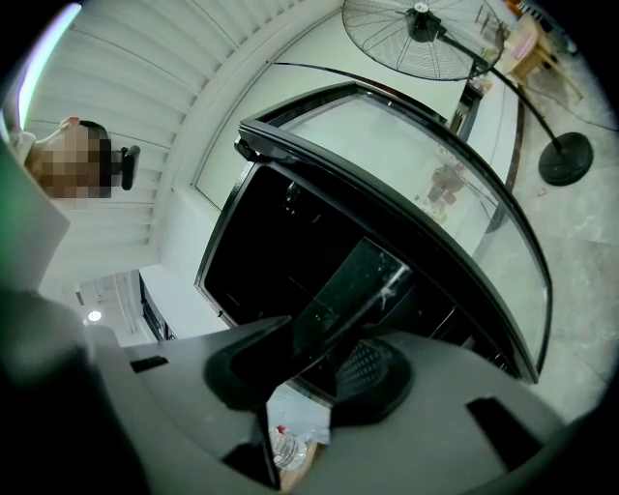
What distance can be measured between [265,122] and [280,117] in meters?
0.030

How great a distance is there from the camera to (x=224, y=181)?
1274 millimetres

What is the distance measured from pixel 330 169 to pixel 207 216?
52.77 inches

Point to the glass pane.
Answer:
(360, 289)

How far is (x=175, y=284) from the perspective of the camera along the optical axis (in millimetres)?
1421

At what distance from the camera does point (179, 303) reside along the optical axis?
1446mm

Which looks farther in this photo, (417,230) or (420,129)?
(420,129)

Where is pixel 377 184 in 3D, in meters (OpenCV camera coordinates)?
(0.073, -0.062, 0.141)

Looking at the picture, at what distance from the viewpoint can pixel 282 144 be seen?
16.8 cm

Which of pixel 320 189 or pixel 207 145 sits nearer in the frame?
pixel 320 189

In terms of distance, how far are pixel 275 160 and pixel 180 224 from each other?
5.580 feet

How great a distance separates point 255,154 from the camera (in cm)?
24.0

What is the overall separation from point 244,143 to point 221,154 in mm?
1519

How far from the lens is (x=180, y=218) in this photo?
126.6 centimetres

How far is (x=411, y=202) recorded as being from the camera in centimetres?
13.4

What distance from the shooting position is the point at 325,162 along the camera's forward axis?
15.3 centimetres

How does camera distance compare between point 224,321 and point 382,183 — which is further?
point 224,321

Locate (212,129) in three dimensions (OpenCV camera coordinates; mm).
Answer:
(-1068, -1256, 1188)
